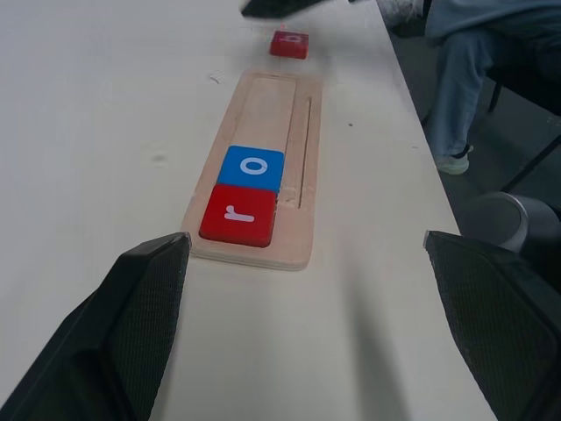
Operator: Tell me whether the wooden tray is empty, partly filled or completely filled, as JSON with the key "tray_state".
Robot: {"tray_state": "partly filled"}
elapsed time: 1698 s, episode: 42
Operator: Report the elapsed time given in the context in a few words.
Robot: 1698 s
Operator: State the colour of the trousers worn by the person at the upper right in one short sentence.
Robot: The trousers are blue.
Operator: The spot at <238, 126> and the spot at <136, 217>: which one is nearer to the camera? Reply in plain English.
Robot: I'd say the spot at <136, 217>.
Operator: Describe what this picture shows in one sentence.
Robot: A shallow wooden tray holding coloured blocks sits on a pale tabletop between two dark gripper fingers, with another block further back and a seated person's leg at the upper right.
